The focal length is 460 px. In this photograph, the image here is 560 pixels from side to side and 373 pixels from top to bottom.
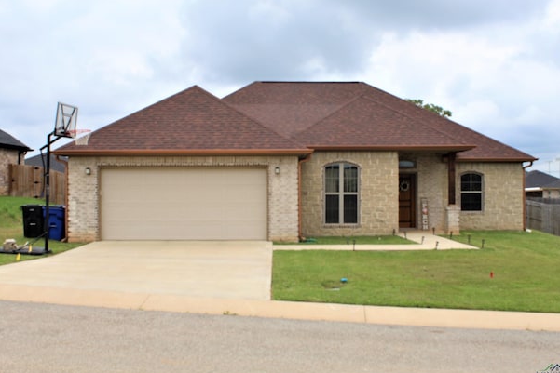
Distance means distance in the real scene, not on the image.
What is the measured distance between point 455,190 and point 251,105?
9205 mm

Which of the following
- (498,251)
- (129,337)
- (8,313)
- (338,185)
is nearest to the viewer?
(129,337)

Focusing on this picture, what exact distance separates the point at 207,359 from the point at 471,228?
16107 millimetres

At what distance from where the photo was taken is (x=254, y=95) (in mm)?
21303

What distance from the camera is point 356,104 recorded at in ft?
61.1

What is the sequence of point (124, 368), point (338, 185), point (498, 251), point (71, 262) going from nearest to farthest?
point (124, 368) < point (71, 262) < point (498, 251) < point (338, 185)

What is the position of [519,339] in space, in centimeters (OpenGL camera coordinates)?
(290, -186, -564)

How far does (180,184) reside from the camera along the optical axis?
47.5ft

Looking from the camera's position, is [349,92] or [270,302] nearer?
[270,302]

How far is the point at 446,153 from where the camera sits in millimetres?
17357

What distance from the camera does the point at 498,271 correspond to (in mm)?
9764

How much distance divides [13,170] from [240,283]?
25.8 meters

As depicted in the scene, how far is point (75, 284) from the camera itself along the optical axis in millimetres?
8413

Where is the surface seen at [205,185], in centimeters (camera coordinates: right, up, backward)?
(-232, 3, -1448)

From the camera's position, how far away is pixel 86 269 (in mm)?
9913

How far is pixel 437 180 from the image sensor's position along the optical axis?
17758 mm

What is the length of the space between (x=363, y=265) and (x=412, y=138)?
24.5 feet

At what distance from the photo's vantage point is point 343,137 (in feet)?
53.5

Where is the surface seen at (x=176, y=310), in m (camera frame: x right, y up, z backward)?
(-1.53, -1.83, -6.90)

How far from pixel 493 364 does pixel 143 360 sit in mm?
3573

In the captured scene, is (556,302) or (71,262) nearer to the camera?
(556,302)

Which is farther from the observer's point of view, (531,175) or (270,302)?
(531,175)

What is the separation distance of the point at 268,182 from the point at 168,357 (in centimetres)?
973
